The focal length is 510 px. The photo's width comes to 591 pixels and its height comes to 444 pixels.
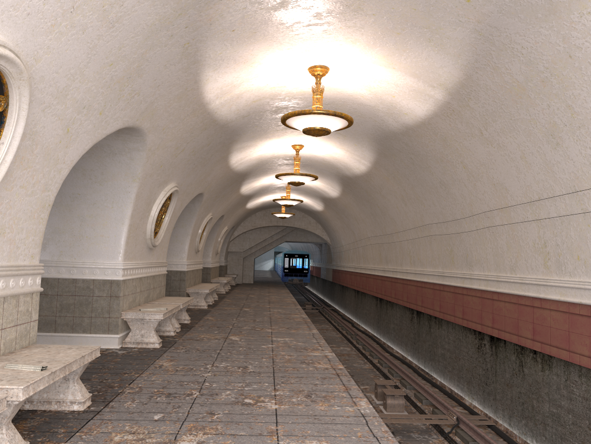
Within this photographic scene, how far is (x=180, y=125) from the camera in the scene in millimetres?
7235

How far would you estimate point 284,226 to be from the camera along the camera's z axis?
88.8ft

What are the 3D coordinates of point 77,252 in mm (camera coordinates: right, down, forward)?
(-3166, 448, 7418)

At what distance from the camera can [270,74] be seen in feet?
23.4

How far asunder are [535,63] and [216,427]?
14.5 ft

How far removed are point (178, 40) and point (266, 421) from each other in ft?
12.0

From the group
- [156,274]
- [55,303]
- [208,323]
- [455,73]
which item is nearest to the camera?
[455,73]

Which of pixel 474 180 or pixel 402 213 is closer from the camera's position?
pixel 474 180

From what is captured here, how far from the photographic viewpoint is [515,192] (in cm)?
676

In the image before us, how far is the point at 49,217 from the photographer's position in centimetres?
739

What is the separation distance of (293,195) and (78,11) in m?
17.5

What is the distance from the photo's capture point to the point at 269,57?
653 centimetres

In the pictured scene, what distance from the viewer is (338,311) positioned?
24515mm

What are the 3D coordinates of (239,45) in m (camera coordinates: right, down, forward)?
(-0.65, -2.03, 5.89)

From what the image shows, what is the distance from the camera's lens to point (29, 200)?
435cm

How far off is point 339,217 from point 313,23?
47.2ft

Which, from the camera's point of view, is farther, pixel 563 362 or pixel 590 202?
pixel 563 362

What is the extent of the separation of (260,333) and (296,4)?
589 cm

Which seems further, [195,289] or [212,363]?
[195,289]

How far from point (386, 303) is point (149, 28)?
1210 cm

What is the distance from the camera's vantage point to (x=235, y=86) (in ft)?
23.4

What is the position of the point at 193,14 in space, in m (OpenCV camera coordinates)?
(-0.96, -1.93, 4.77)

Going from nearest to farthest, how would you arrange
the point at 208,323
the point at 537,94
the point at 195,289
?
the point at 537,94
the point at 208,323
the point at 195,289
